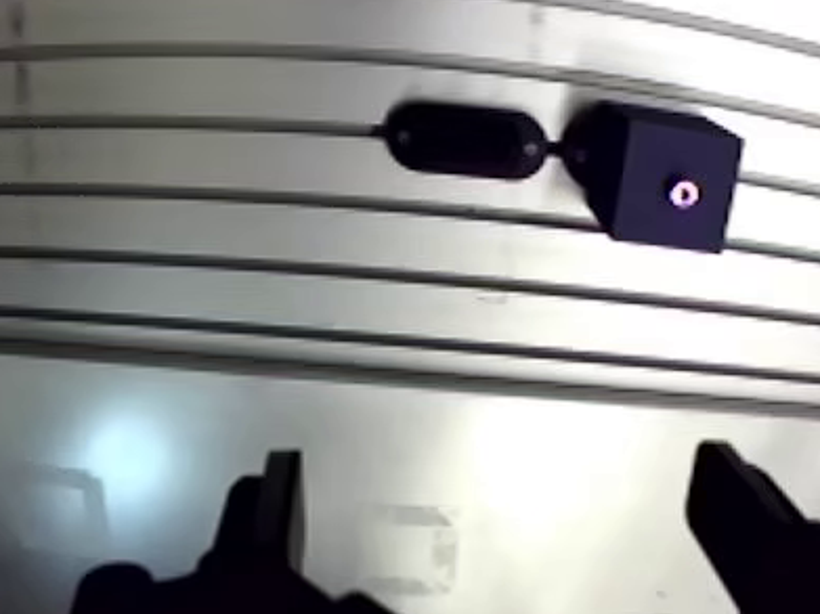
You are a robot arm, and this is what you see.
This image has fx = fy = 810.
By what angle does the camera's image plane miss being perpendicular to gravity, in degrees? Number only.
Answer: 21
